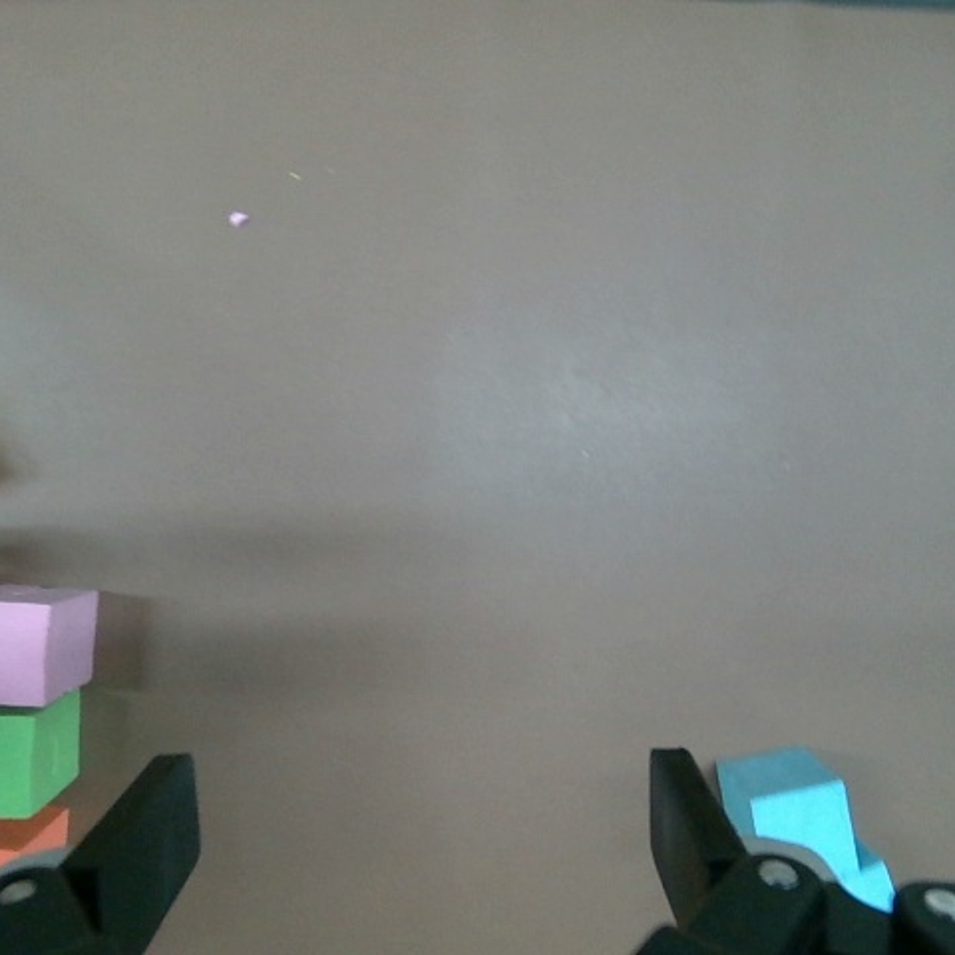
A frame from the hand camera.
**Question:** Say the robot moves its gripper 10 cm forward in the direction it's pointing. Would the fingertips end up short of where they'd be level with the green block at 0,761?
[1] No [2] Yes
**Answer:** [2]

**Question:** Looking through the camera, how would the pink block at 18,645 have to move, left/right, up/down and forward/back, to end up at the green block at 0,761?
[1] left by 1.2 cm; down by 6.7 cm; forward by 0.3 cm [2] left by 1.2 cm; up by 6.7 cm; forward by 0.3 cm
**Answer:** [1]

